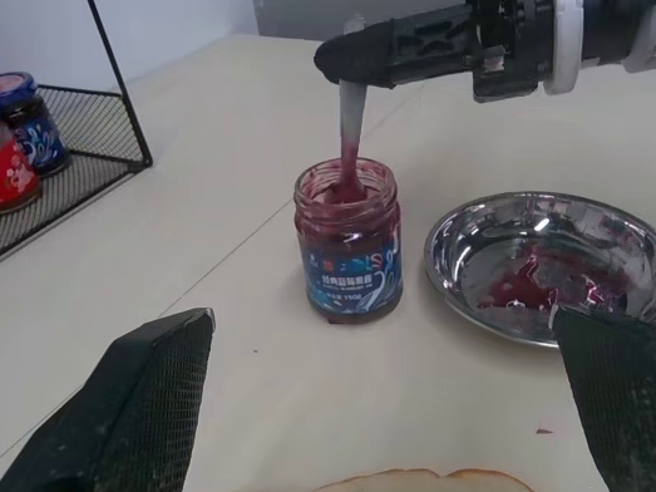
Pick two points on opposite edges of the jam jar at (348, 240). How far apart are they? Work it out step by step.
Real span ≈ 5.1 cm
Edge pixels: (300, 243), (399, 238)
Span in the image = sqrt((399 - 300)^2 + (243 - 238)^2) = 99 px
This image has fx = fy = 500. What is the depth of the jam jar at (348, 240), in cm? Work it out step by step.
Depth = focal length * real span / span in the image = 500 * 5.1 / 99 = 25.8 cm
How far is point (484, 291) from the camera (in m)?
0.286
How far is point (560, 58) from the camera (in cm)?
20.4
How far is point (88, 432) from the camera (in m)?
0.060
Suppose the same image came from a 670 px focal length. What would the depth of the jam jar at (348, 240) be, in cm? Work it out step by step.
Depth = focal length * real span / span in the image = 670 * 5.1 / 99 = 34.5 cm
